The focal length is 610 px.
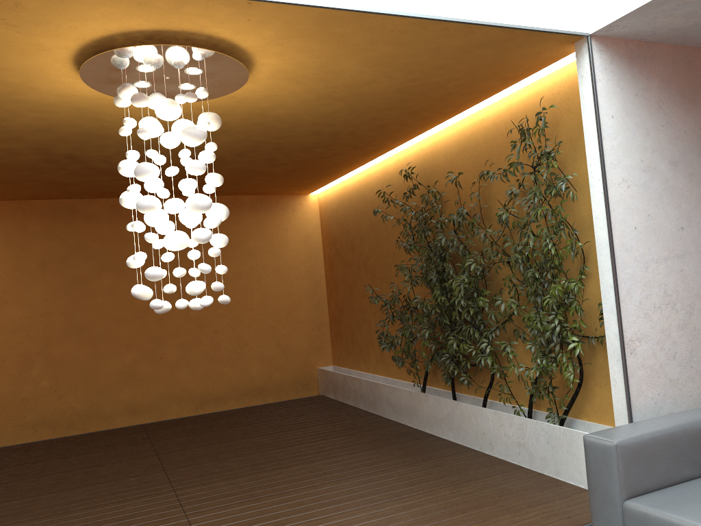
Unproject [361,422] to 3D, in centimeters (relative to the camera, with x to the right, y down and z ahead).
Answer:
(13, 180, 686)

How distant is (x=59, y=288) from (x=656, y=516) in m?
7.15

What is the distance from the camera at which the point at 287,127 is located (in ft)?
17.7

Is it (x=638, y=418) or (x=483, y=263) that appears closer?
(x=638, y=418)

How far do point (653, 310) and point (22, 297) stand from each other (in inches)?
277

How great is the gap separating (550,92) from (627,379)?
217cm

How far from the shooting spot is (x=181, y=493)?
4871 mm

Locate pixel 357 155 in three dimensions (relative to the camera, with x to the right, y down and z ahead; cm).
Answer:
(7, -120, 678)

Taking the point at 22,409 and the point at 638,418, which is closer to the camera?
the point at 638,418

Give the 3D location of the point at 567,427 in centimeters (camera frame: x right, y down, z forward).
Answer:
(165, 125, 462)

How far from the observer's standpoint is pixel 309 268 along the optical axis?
9073mm

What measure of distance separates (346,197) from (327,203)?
2.26 feet

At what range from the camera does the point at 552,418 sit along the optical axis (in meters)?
4.53

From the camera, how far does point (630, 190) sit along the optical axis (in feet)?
12.9

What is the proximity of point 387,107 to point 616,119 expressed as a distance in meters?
1.85

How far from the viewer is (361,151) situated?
6.59 metres

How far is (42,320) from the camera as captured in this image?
7.62 metres

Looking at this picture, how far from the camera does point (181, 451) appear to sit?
6.28 m

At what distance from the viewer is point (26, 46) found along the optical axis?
3.32 meters

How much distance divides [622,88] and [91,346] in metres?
6.78

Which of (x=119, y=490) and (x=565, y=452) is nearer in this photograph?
(x=565, y=452)

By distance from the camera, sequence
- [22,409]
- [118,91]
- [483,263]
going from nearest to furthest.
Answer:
[118,91], [483,263], [22,409]

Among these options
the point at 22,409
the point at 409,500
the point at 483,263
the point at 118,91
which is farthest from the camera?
the point at 22,409
